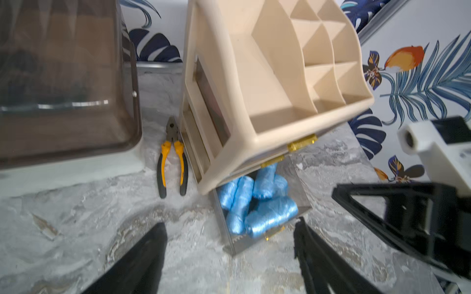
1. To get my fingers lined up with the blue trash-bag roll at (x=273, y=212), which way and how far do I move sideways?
right 7.6cm
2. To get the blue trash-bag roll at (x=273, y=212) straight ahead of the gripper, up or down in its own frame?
down
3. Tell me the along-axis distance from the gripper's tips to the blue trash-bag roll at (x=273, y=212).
14.9cm
